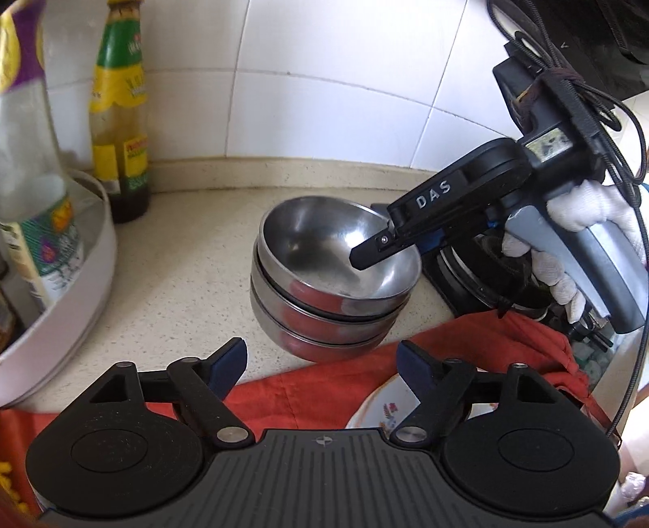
<question>Does the camera see the spot at x=133, y=207 at a greater distance than the red cloth located at x=308, y=390?</question>
<answer>yes</answer>
<question>What's the camera depth reading for the patterned plate located at x=385, y=406?</question>
<answer>19.9 centimeters</answer>
<question>Camera distance of the speckled countertop located at x=183, y=276?</question>
<answer>27.0 centimeters</answer>
